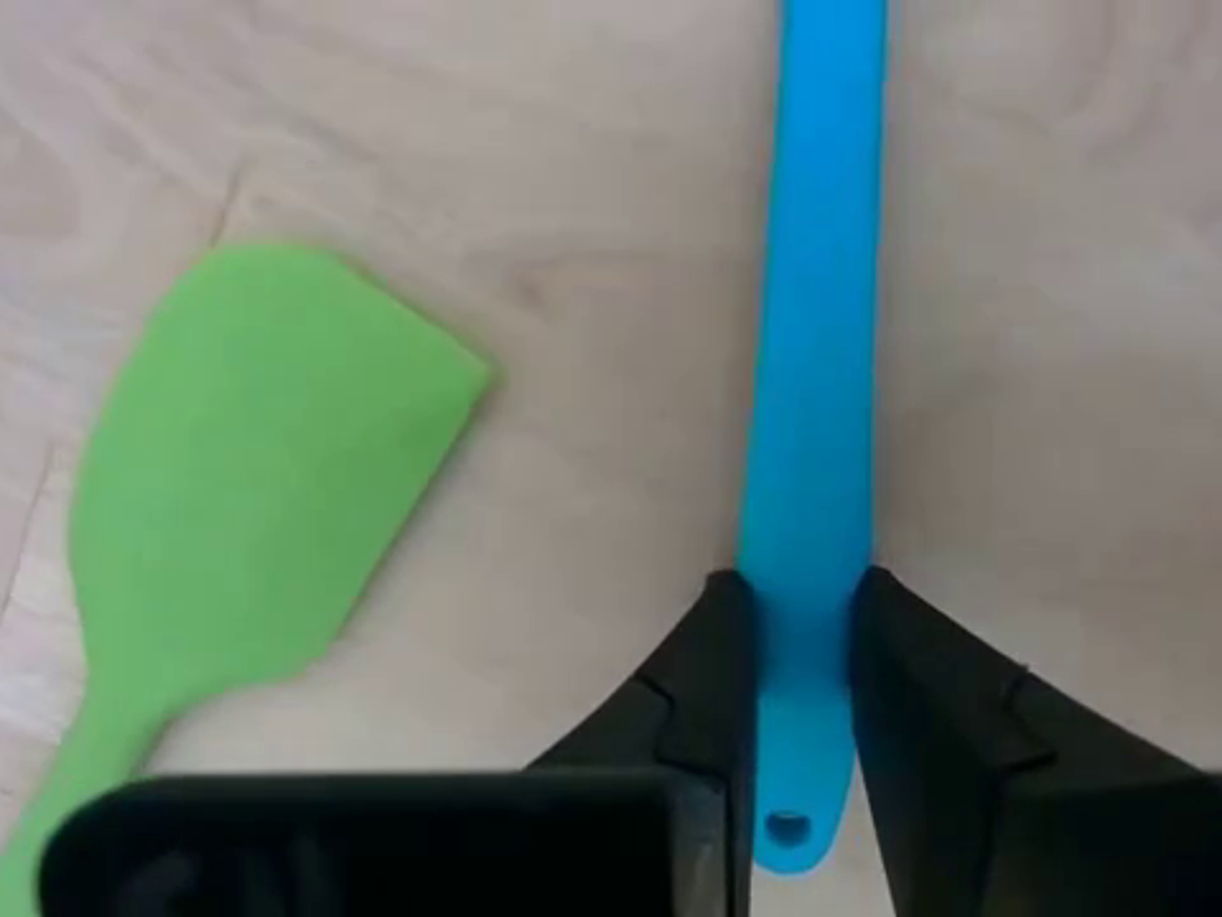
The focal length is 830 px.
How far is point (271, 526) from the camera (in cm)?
10.2
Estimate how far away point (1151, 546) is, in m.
0.106
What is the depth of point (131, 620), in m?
0.105
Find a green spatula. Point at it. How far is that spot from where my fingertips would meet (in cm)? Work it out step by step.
Where the fingertips would meet: pixel (796, 604), depth ≈ 10.9 cm
Green spatula: pixel (296, 393), depth ≈ 9.8 cm
Ahead = object depth - fingertip depth = 9.8 - 10.9 = -1.1 cm
Right of the fingertips ≈ -6.1 cm
Down from the fingertips ≈ -2.7 cm
Distance = √(ahead² + right² + down²) = √((-1.1)² + (-6.1)² + (-2.7)²) = 6.8 cm
